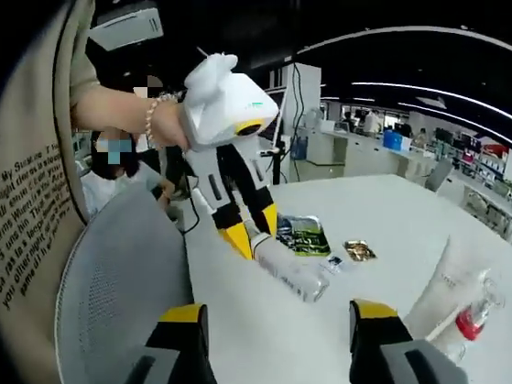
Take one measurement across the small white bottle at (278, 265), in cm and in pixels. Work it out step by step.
Actual size ≈ 3.2 cm
Edge pixels: (271, 274), (291, 250)
Apparent size = √((291 − 271)² + (274 − 250)²) = 31 px
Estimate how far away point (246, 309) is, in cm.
26.7
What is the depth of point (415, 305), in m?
0.172
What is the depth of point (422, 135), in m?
3.732
